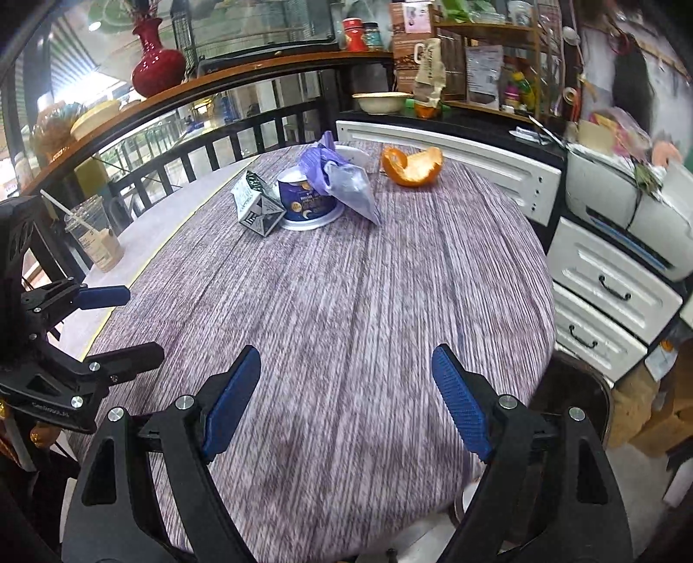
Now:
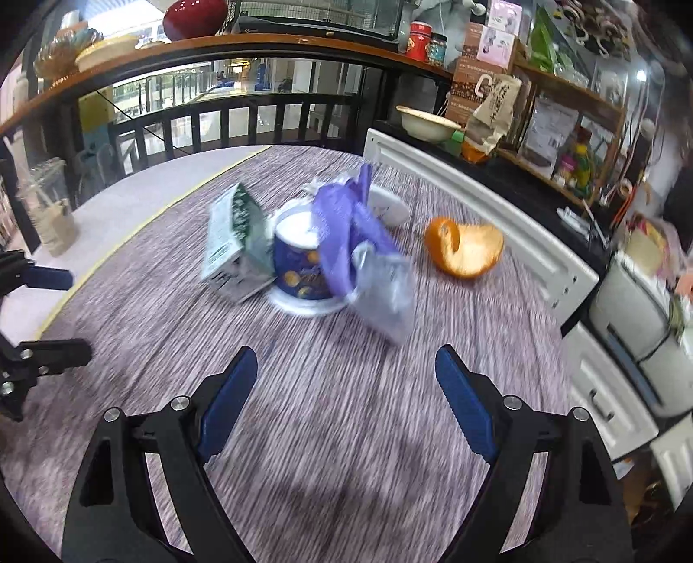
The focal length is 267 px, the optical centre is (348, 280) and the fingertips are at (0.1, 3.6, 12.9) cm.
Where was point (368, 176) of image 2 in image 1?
[328, 137]
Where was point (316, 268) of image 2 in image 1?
[310, 193]
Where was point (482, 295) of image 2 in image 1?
[439, 193]
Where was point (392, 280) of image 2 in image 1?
[352, 176]
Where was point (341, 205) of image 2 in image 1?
[313, 153]
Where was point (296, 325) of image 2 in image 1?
[306, 234]
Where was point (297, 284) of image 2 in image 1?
[300, 209]
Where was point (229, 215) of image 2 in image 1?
[246, 184]
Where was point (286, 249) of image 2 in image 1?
[288, 185]
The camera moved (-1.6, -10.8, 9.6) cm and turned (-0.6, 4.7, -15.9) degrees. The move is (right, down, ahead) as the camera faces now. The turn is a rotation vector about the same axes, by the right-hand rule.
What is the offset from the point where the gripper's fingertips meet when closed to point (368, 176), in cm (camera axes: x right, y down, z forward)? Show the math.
Same point in image 1: (328, 137)
Lens distortion: too large to triangulate
Estimated depth: about 22.3 cm
Right of the camera: about 1.8 cm
Down from the camera: about -9.2 cm
Offset = (right, down, depth) - fingertips = (1.8, -9.2, 22.3) - (0.1, 3.6, 12.9) = (1.7, -12.8, 9.4) cm
Would closing now pinch that exact spot? no
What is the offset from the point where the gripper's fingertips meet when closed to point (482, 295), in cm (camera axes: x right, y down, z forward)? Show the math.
Same point in image 1: (439, 193)
Lens distortion: too large to triangulate
Estimated depth: about 26.6 cm
Right of the camera: about 14.7 cm
Down from the camera: about 1.6 cm
Offset = (right, down, depth) - fingertips = (14.7, 1.6, 26.6) - (0.1, 3.6, 12.9) = (14.6, -2.0, 13.7) cm
Would closing now pinch that exact spot? no
